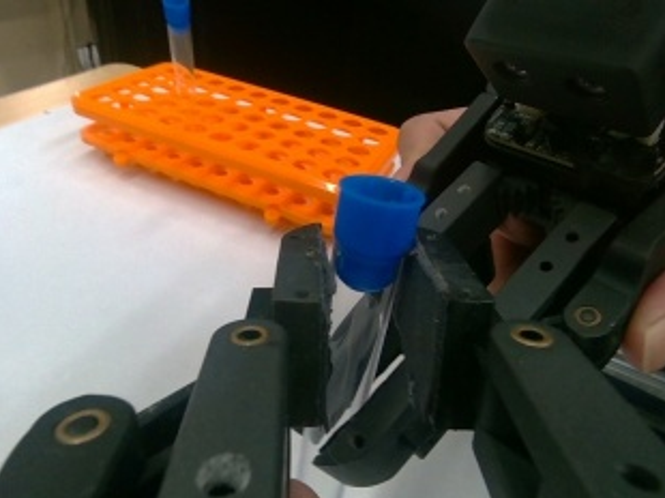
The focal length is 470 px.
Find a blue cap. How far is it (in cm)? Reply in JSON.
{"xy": [385, 228], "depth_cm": 9.1}
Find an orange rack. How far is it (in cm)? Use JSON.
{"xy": [258, 144], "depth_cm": 33.2}
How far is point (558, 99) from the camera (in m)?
0.123
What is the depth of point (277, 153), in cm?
32.8
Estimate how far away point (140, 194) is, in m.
0.351
